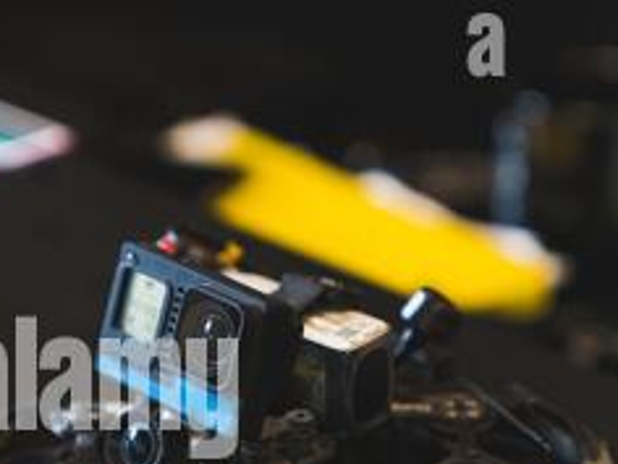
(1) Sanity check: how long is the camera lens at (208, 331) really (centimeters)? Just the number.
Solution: 3.1
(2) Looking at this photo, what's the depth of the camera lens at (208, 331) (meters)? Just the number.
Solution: 0.979
